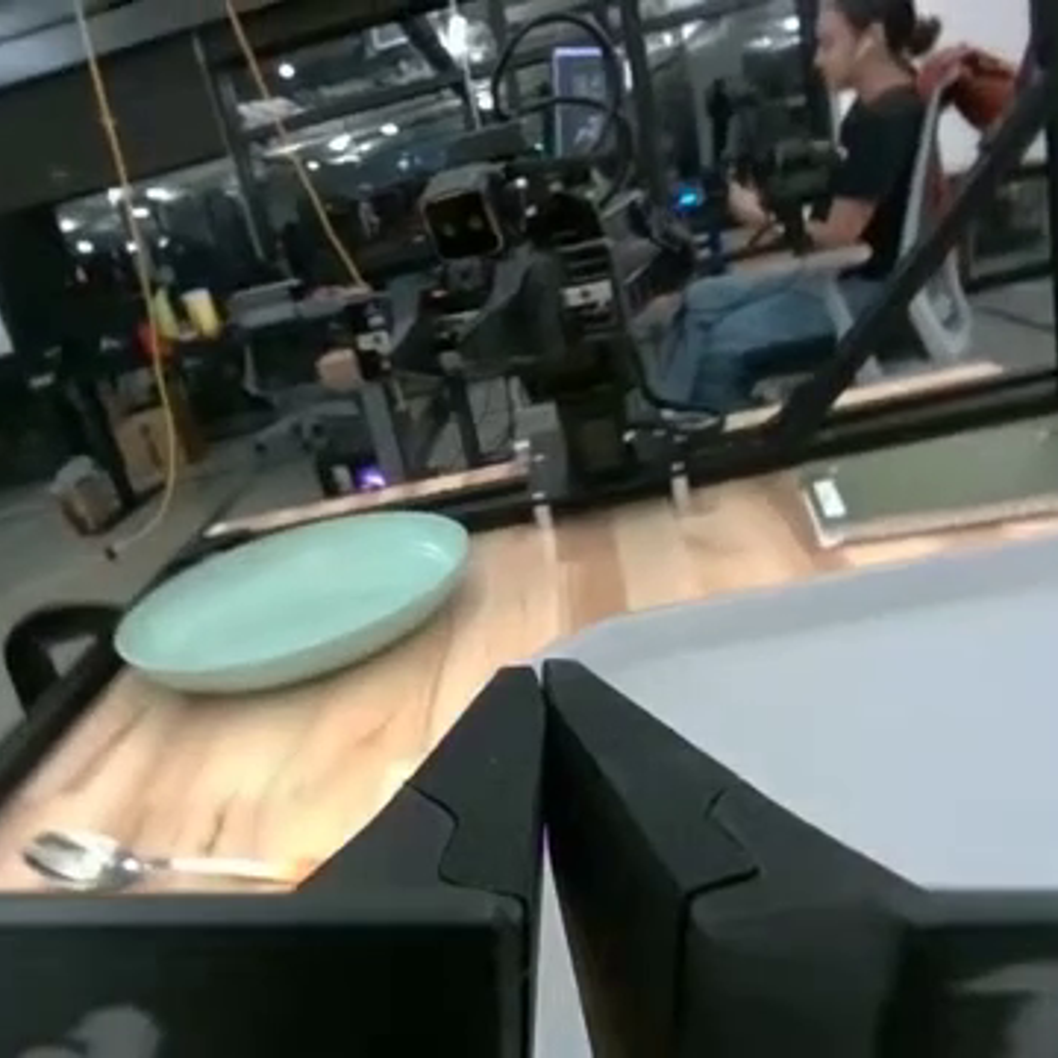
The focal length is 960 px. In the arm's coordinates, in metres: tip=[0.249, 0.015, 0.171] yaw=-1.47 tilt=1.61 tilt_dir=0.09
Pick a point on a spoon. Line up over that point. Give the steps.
Spoon: pixel (74, 856)
Going straight down, the gripper lands: below the image
Gap right in the image ≈ -0.231 m
Gap up in the image ≈ 0.278 m
Image right, in the arm's axes = (cos(yaw), sin(yaw)) = (cos(-1.47), sin(-1.47)) = (0.101, -0.995)
Image up, in the arm's axes = (-sin(yaw), cos(yaw)) = (0.995, 0.101)
Move = gap right × image right + gap up × image up = -0.231 × (0.101, -0.995) + 0.278 × (0.995, 0.101) = (0.253, 0.258) m
New position = tip + move = (0.249, 0.015) + (0.253, 0.258) = (0.502, 0.273) m
Length of the move = √(0.253² + 0.258²) = 0.361 m
Lined up before moving (within 0.02 m)? 0.361 ≥ 0.02, so no
